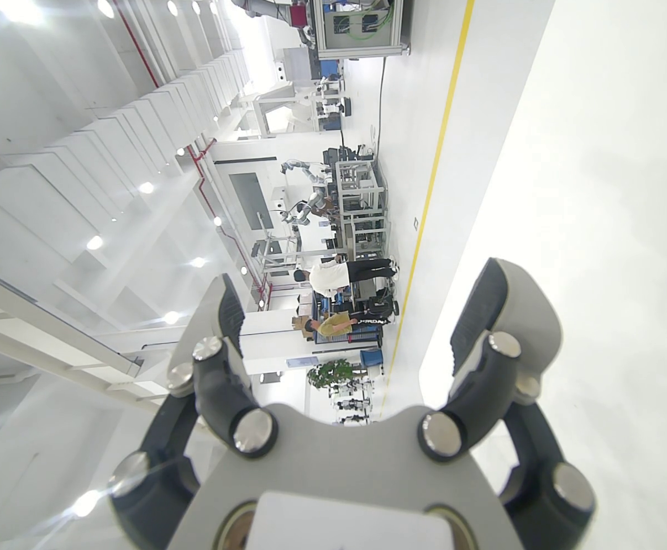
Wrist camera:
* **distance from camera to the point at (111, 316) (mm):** 4894
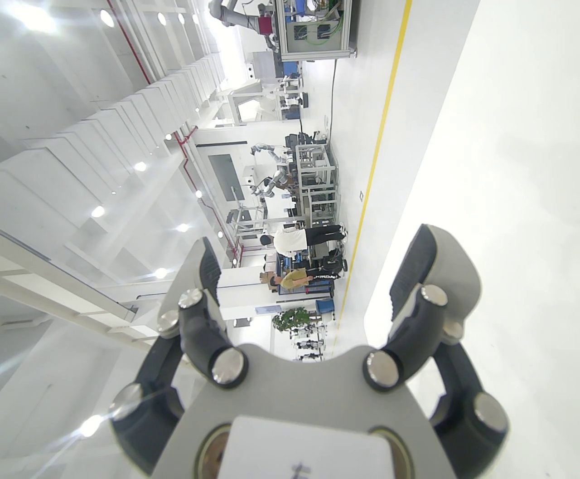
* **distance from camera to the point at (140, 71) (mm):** 4833
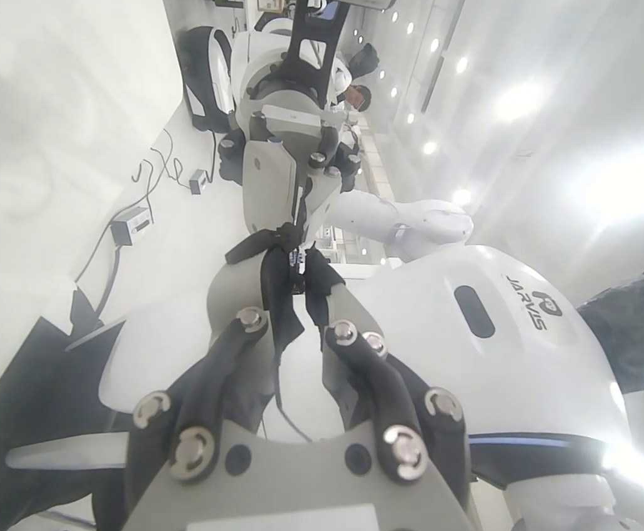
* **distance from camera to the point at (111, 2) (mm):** 365
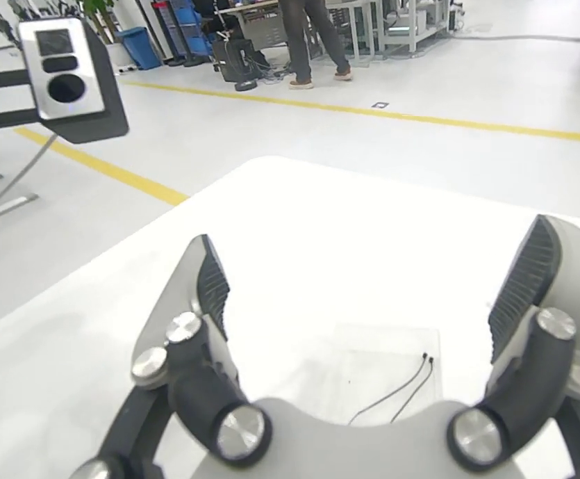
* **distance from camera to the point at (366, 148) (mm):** 1975
